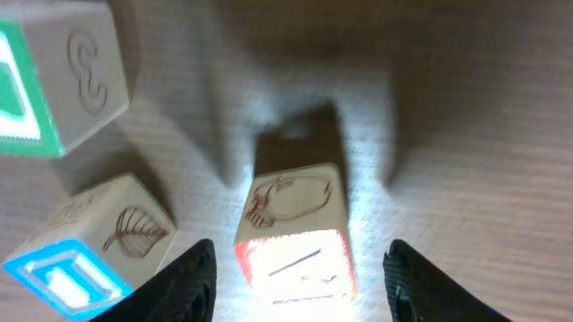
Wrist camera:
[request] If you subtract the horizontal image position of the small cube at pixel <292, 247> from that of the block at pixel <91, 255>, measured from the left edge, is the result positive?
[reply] no
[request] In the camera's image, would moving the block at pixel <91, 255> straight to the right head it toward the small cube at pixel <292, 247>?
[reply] yes
